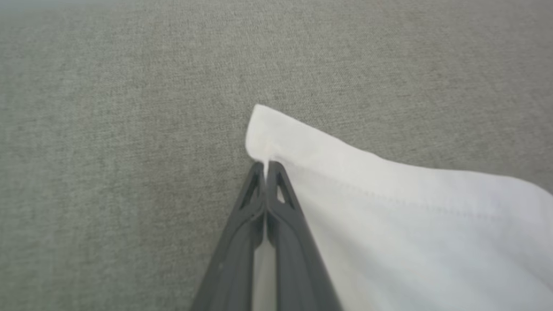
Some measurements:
Operator: Which is closer to where the photo was taken from, the spot at pixel (374, 13) or the white sleeve located at (402, 225)?
1: the white sleeve located at (402, 225) 2: the spot at pixel (374, 13)
Robot: 1
Operator: Give me the range from the camera to the spot at pixel (58, 58).
1: 8 cm 2: 19 cm 3: 12 cm 4: 5 cm
Robot: 3
Operator: Determine whether the spot at pixel (103, 143) is positioned farther from the camera than the spot at pixel (368, 78).
1: Yes 2: No
Robot: 2
Operator: Estimate how far from the lens the spot at pixel (278, 93) is.
1: 3 cm 2: 1 cm 3: 6 cm 4: 12 cm
Robot: 4
Operator: What's the z-distance of the spot at pixel (443, 145) from the camera?
1: 6 cm 2: 12 cm 3: 21 cm
Robot: 2
Operator: what is distance of the spot at pixel (502, 143) to the camera
1: 21 cm 2: 12 cm
Robot: 2
